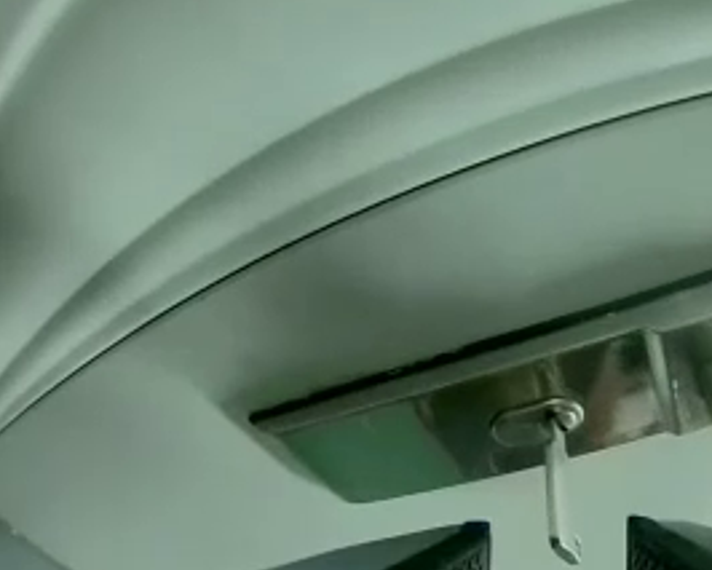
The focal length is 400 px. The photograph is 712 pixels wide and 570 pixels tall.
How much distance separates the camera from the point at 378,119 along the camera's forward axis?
10.8 centimetres

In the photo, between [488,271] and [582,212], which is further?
[488,271]

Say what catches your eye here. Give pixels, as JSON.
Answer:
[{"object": "key", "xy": [555, 491]}]

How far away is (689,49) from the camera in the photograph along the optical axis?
0.231 ft

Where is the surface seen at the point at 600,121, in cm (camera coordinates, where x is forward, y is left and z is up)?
(9.2, -6.1, 4.6)

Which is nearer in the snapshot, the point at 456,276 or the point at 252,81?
the point at 252,81

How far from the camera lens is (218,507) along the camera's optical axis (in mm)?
275

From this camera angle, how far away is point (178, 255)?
156 mm

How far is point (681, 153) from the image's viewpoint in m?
0.086

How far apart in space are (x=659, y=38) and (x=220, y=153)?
11.9cm

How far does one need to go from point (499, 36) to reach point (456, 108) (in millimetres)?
21

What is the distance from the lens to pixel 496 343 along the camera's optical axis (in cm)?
13.9

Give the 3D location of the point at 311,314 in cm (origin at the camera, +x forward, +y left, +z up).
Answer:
(15.8, 1.6, -1.1)

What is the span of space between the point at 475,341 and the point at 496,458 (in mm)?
61

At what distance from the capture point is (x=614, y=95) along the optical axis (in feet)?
0.280

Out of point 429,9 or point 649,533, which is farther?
point 429,9

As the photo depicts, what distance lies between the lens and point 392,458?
0.178 meters

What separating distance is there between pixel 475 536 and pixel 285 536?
239 millimetres
